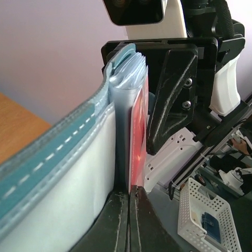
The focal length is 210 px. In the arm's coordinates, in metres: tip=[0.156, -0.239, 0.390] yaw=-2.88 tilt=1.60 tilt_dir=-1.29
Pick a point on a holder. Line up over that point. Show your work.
Holder: pixel (51, 158)
Where the gripper would land: (128, 197)
Error right in the picture ≈ -0.039 m
Error up in the picture ≈ -0.030 m (measured parallel to the ground, though from here the point appears above the landing spot)
Picture right, in the arm's axes = (cos(yaw), sin(yaw)) = (cos(-2.88), sin(-2.88)) = (-0.966, -0.259)
Picture up, in the arm's axes = (-sin(yaw), cos(yaw)) = (0.259, -0.966)
Move = error right * picture right + error up * picture up = -0.039 * (-0.966, -0.259) + (-0.030) * (0.259, -0.966) = (0.030, 0.039) m
Goal = tip + move = (0.156, -0.239) + (0.030, 0.039) = (0.186, -0.200) m
Distance to move = sqrt(0.030^2 + 0.039^2) = 0.049 m
Lined up already (within 0.02 m)? 0.049 >= 0.02, so no
